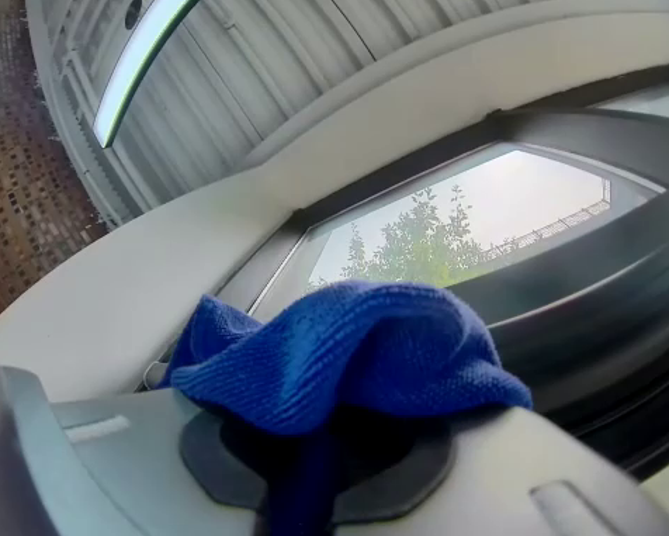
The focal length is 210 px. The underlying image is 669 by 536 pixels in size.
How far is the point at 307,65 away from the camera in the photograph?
2.690 feet

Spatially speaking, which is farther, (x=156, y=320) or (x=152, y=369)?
(x=156, y=320)

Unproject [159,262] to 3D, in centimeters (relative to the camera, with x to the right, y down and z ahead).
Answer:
(-41.1, -1.1, 41.1)

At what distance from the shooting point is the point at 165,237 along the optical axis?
1.441 feet

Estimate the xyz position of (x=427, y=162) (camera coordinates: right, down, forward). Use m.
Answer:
(0.379, -0.420, 0.767)

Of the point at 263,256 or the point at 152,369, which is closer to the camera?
the point at 152,369

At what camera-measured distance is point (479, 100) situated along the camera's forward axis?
602mm

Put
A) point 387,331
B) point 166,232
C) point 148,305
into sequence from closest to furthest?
1. point 387,331
2. point 148,305
3. point 166,232

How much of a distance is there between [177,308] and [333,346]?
51.9cm

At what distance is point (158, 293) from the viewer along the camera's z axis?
0.390 meters

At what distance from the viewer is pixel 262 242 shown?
0.751 m

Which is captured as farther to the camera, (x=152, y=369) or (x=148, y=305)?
(x=148, y=305)

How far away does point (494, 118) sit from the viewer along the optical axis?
1.943ft

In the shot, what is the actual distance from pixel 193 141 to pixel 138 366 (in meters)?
1.457

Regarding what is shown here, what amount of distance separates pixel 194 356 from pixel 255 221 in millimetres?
745

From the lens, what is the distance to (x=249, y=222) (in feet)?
2.378

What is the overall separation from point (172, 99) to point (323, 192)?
130.4 centimetres

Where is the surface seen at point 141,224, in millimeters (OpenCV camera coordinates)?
(-457, -101, 388)

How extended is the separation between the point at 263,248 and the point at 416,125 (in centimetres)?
74.9

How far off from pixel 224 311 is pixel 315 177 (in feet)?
3.046

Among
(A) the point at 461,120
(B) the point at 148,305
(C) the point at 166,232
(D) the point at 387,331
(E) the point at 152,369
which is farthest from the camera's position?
(A) the point at 461,120

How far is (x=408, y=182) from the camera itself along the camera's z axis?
0.808 metres

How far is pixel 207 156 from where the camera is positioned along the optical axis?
3.900 feet
